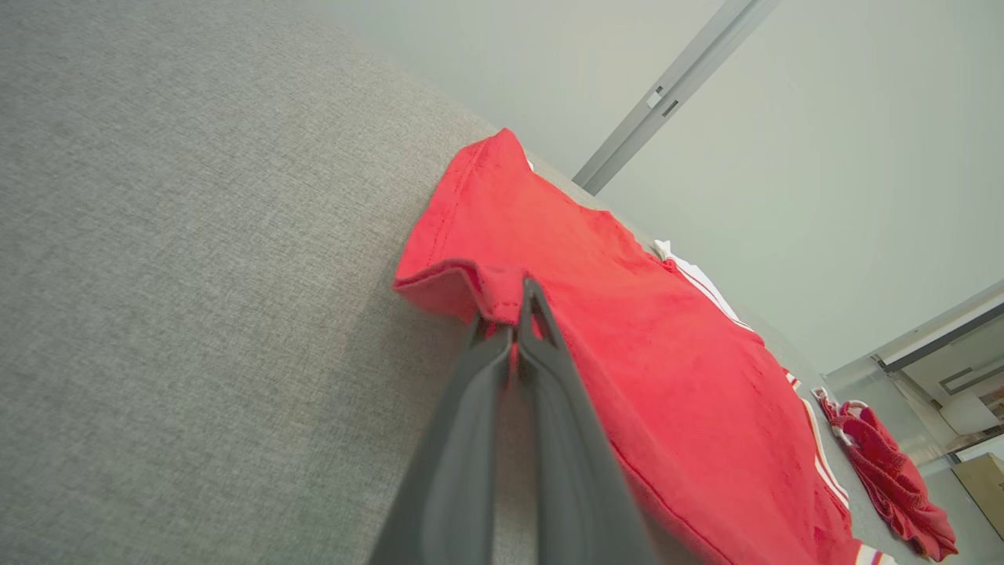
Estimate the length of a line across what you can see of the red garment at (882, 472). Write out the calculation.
Actual span ~ 5.2 cm
Edge pixels: (864, 485), (907, 457)
Apparent span = sqrt((907 - 864)**2 + (485 - 457)**2) = 51 px
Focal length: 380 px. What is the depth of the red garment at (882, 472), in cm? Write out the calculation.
Depth = focal length * actual span / apparent span = 380 * 5.2 / 51 = 38.7 cm
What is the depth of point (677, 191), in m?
0.817
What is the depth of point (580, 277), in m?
0.289
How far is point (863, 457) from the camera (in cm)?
40.2
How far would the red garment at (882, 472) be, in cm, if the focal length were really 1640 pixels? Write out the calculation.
Depth = focal length * actual span / apparent span = 1640 * 5.2 / 51 = 167.2 cm
